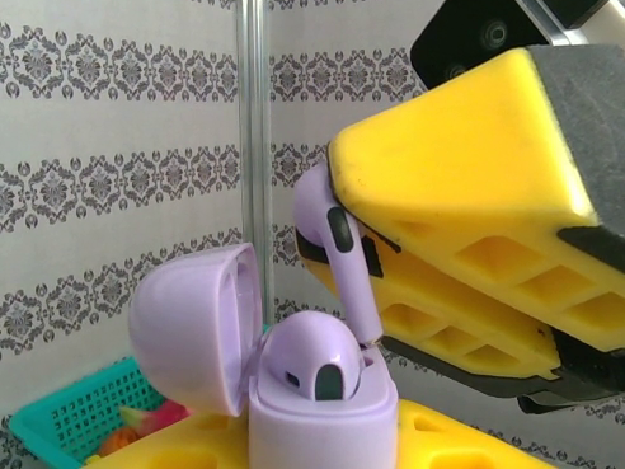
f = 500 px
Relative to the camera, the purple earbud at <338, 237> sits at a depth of 83 millimeters.
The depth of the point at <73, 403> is 584 millimeters.
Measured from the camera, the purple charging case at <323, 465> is 59 millimeters away.
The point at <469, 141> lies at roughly 79 millimeters from the camera.
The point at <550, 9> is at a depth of 147 millimeters.
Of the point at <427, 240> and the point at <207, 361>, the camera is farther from the point at <427, 240>.
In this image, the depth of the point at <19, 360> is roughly 541 millimeters.
